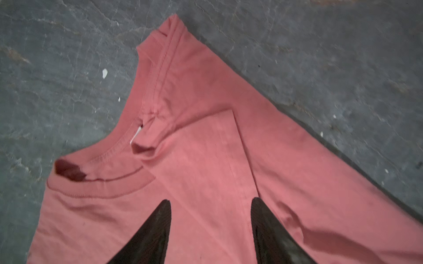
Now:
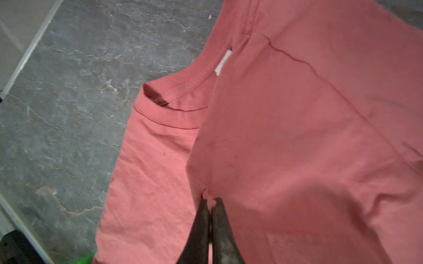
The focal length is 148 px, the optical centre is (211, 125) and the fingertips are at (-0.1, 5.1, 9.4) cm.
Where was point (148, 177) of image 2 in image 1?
[69, 247]
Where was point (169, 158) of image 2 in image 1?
[90, 227]
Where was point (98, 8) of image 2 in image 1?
[1, 84]
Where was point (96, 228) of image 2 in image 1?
out of view
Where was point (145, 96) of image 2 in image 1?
[58, 174]
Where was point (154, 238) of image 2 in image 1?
out of view
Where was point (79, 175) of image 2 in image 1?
out of view
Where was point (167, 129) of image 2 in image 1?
[86, 200]
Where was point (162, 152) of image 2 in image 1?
[81, 223]
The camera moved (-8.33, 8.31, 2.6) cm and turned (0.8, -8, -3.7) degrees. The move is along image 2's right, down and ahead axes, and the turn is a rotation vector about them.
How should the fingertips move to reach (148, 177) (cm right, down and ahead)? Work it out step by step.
Match in image 1: (69, 247)
Lens distortion: small, but non-square pixels can throw off triangulation
Estimated depth ~ 17.8 cm
Right of the camera ~ -7.5 cm
Down from the camera ~ 5.8 cm
From the fingertips = (right, down, depth) - fingertips = (-7.5, 5.8, 17.8) - (-0.1, 5.1, 9.4) = (-7.4, 0.7, 8.4) cm
Is that point where the fingertips would close? no
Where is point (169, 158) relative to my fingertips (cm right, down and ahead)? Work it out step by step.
Match in image 1: (90, 227)
Lens distortion: small
Without the rotation = (90, 227) rotated by (-0.8, 8, 3.7) degrees = (115, 213)
Shift in y = 213 - 158 = 55 px
Pixels from centre = 213 - 125 = 88 px
Depth = (focal length * move down - pixels from centre * move ahead) / shift = (148 * 8.31 - 88 * 2.6) / 55 = (1229.88 - 228.8) / 55 = 1001.08 / 55 = 18.2 cm
Right of the camera ~ -5.2 cm
Down from the camera ~ 3.8 cm
From the fingertips = (right, down, depth) - fingertips = (-5.2, 3.8, 18.2) - (-0.1, 5.1, 9.4) = (-5.1, -1.3, 8.8) cm
Is that point where the fingertips would close? no
